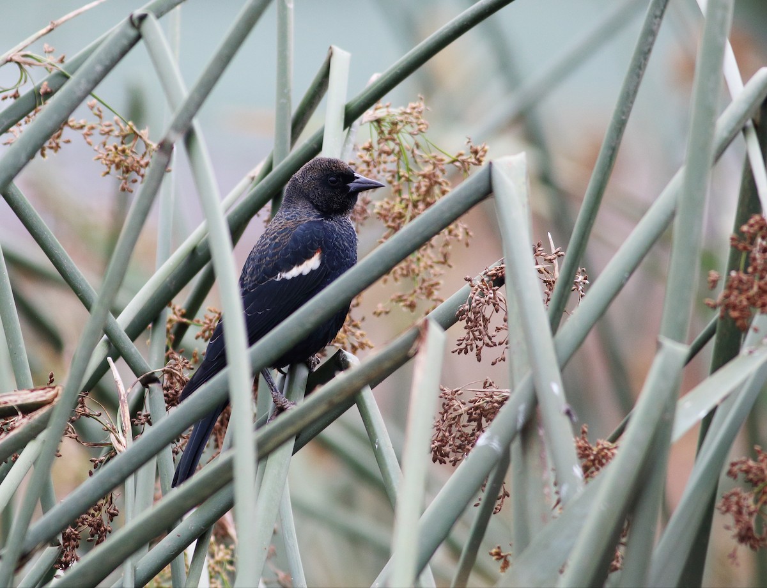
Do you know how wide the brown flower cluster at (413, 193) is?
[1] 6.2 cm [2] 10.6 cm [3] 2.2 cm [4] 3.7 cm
[1]
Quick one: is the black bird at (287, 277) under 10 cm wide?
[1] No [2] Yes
[2]
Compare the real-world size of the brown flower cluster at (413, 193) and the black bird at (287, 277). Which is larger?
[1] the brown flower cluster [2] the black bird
[2]
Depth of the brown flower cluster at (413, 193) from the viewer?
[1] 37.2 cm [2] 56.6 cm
[2]
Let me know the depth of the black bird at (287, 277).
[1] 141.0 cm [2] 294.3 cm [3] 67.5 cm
[3]
